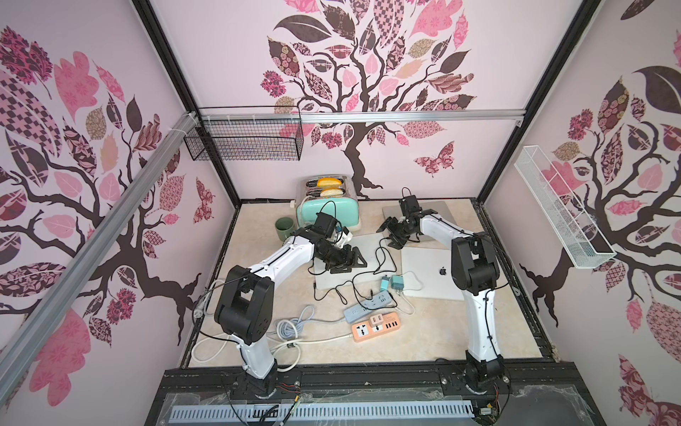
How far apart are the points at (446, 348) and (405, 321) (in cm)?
14.5
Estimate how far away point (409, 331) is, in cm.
85.1
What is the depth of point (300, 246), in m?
0.616
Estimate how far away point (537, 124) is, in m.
0.931
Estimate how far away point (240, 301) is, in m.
0.509
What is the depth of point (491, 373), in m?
0.645
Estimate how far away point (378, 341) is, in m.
0.829
